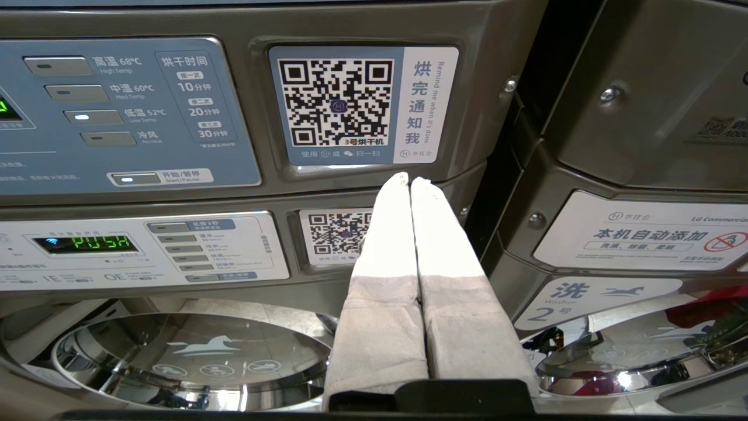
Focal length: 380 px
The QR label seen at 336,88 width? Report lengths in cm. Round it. about 6 centimeters
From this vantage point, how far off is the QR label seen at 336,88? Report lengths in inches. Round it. about 9 inches
